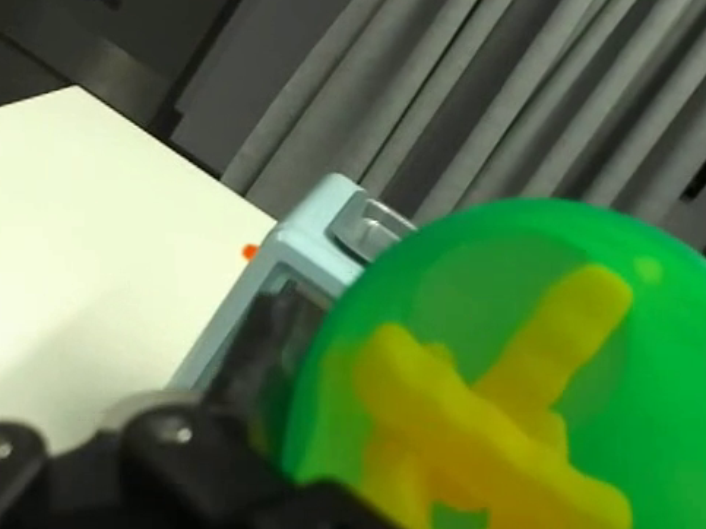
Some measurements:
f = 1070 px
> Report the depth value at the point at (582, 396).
142 mm
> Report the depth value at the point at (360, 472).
143 mm
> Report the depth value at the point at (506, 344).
146 mm
